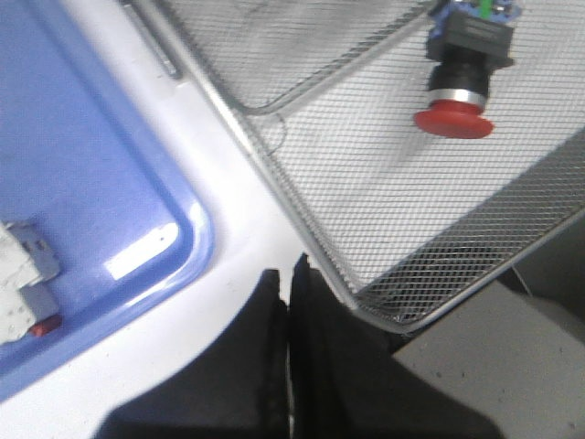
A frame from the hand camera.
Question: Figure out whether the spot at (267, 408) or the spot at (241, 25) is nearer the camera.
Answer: The spot at (267, 408)

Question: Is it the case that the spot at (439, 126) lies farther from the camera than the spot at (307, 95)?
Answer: No

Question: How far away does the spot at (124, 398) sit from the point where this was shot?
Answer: Roughly 30.3 centimetres

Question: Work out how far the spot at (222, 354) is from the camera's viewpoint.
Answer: Roughly 7.9 centimetres

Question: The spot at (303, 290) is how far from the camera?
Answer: Roughly 10.6 centimetres

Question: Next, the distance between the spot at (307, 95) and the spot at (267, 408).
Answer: Roughly 28.3 centimetres

